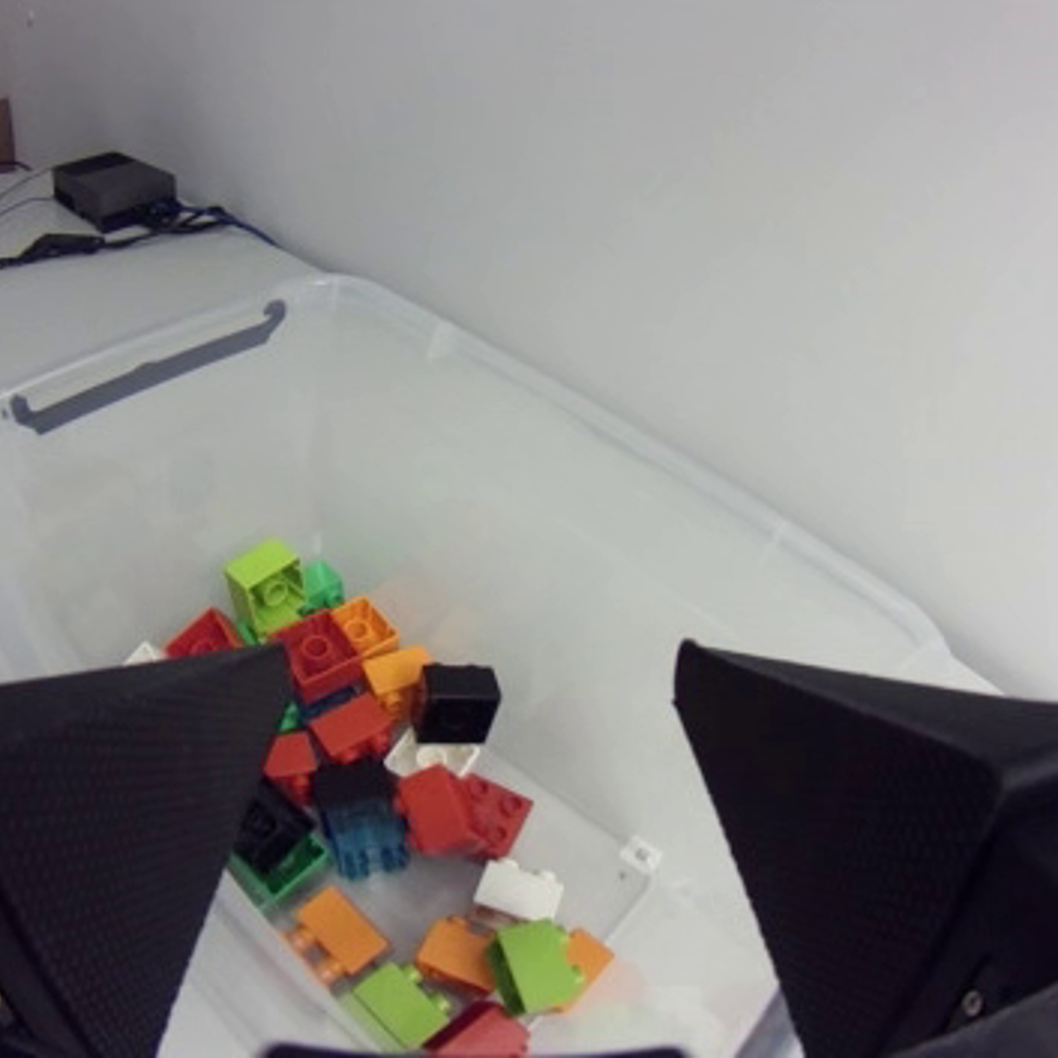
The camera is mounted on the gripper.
I'm curious how wide the black brick is. Tell me briefly.
Probably around 3.2 centimetres.
Let me check the distance from the bricks seen at (370,774) to the black brick seen at (457,699). Tell me briefly.
~4.8 centimetres
Work out how far the bricks is from the camera's viewpoint. Answer in a sentence.
It's roughly 25.6 centimetres from the lens.
